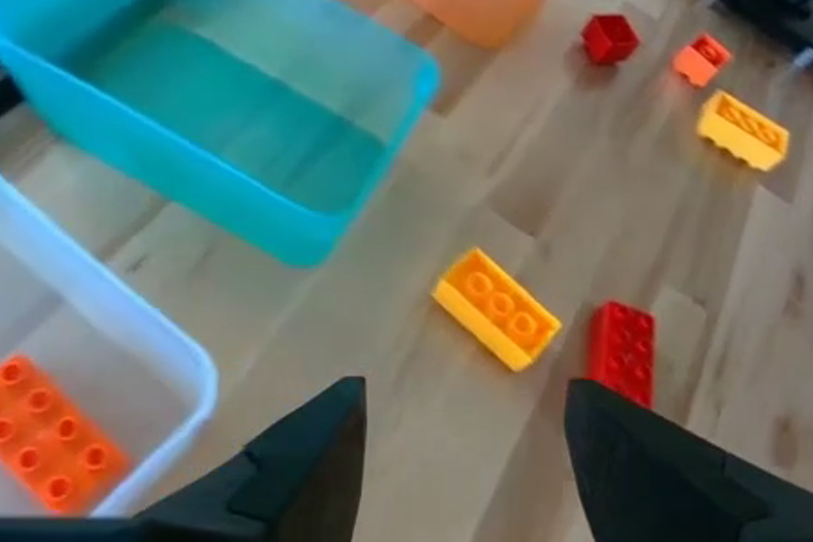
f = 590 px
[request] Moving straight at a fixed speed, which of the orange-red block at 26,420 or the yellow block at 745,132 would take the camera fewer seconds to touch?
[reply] The orange-red block
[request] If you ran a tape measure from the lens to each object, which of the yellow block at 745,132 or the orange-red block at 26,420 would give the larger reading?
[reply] The yellow block
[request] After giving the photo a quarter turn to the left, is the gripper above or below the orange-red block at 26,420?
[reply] Above
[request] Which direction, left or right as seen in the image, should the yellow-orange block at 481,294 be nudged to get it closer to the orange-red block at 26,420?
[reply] Left
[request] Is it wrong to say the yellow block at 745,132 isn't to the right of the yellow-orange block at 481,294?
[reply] Yes
